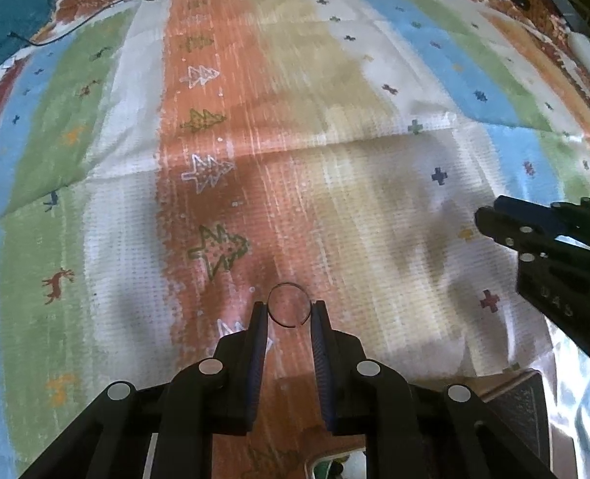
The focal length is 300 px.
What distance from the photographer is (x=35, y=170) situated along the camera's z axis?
0.216 m

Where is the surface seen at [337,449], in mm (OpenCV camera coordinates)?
(19, 91, 106)

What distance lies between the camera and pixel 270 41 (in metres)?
0.302

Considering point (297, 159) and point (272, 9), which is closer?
point (297, 159)

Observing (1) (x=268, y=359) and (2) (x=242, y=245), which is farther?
(2) (x=242, y=245)

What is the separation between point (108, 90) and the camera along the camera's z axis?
26.0 cm

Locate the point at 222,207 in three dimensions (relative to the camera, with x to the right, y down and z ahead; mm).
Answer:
(-53, -24, 214)

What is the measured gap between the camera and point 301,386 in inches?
6.80

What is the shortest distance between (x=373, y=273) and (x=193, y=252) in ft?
0.411

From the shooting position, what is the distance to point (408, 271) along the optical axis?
8.15 inches

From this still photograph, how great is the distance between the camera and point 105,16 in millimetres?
339

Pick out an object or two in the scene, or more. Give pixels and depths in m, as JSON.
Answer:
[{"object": "striped cloth", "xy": [332, 78], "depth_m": 0.278}]

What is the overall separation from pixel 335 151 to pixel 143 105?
7.69 inches

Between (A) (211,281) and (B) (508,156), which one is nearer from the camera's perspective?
(A) (211,281)

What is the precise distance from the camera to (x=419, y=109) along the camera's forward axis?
0.876 ft

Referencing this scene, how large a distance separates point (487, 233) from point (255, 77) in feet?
0.835

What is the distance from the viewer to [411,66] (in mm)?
302

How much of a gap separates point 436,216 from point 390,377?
0.186 metres
